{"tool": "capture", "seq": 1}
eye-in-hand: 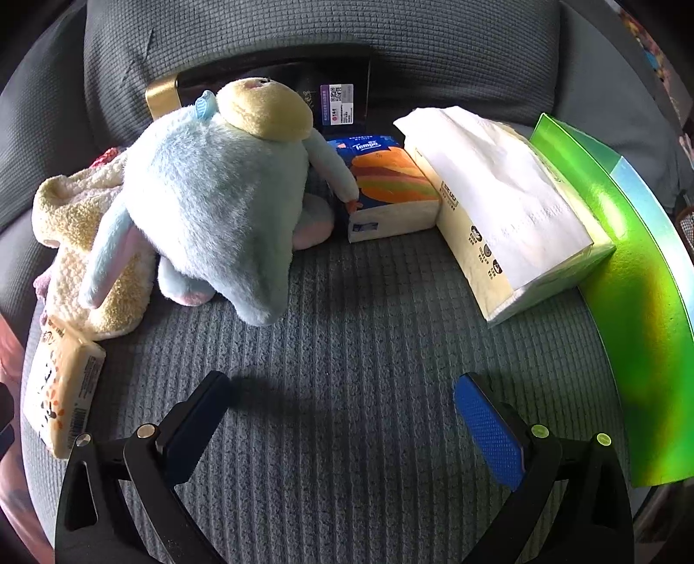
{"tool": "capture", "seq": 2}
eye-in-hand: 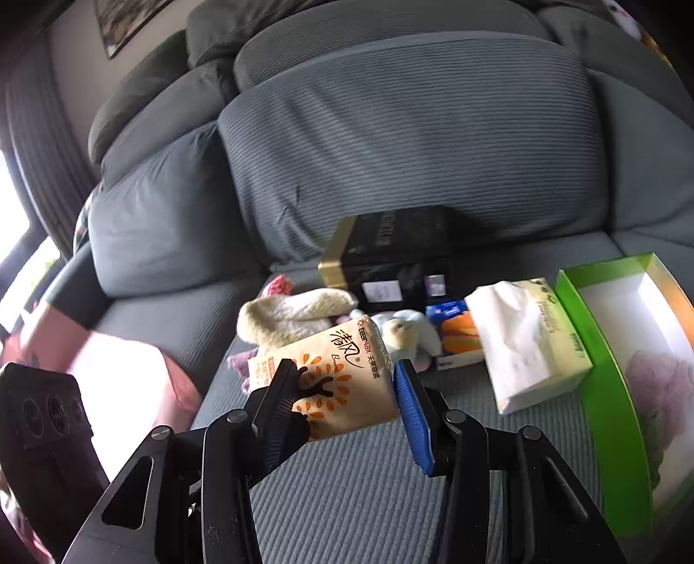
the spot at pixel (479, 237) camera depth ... 14.1 in
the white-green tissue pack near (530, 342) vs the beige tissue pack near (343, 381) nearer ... The beige tissue pack
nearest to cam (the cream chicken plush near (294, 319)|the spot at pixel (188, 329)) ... The cream chicken plush near (294, 319)
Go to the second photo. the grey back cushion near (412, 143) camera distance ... 12.3 in
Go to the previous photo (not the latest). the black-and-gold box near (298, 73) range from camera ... 4.6 in
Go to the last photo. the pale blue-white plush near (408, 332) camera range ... 8.0 in
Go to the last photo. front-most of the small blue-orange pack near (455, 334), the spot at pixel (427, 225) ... The small blue-orange pack near (455, 334)
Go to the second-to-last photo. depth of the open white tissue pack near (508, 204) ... 3.6 in
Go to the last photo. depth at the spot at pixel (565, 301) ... 8.0 in
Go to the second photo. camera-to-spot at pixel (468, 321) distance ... 10.3 in
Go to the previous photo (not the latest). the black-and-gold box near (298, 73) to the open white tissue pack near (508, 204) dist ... 5.4 in
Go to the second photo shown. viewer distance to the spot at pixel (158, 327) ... 18.5 in
